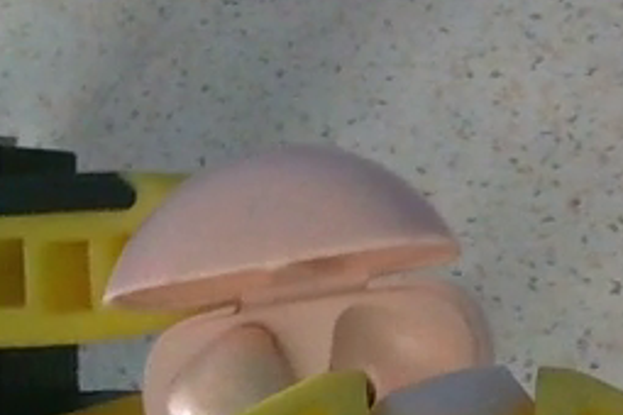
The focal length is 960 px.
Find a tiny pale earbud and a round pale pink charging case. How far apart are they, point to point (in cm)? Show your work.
Tiny pale earbud: at (243, 367), depth ≈ 12.8 cm
Round pale pink charging case: at (291, 245), depth ≈ 11.8 cm
Offset across the image ≈ 2.0 cm
Depth offset = 12.8 − 11.8 = 1.0 cm
Distance = √(offset across the image² + depth offset²) = √(2.0² + 1.0²) = 2.2 cm
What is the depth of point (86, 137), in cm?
37.4
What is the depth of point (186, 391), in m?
0.127
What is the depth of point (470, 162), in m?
0.285
